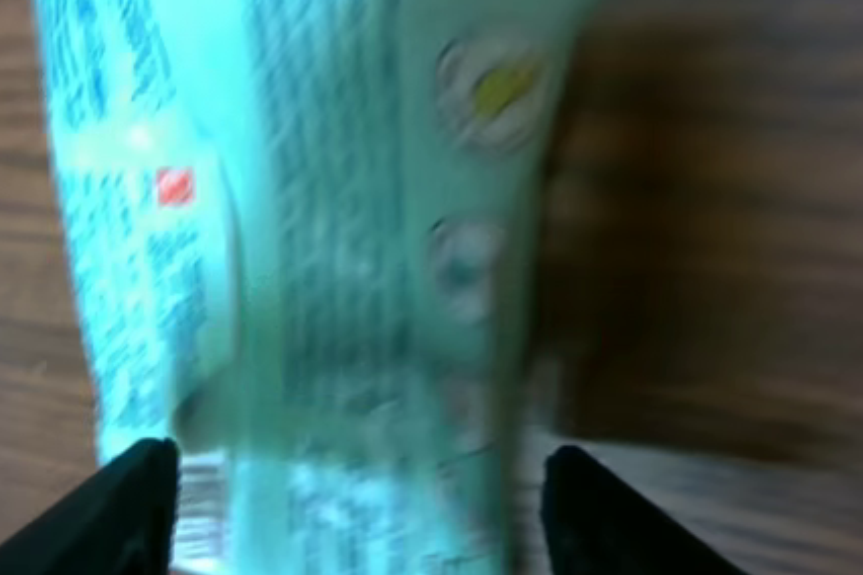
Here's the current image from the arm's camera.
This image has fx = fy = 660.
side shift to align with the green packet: 0.6 centimetres to the left
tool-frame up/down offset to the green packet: 6.2 centimetres up
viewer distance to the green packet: 7.0 centimetres
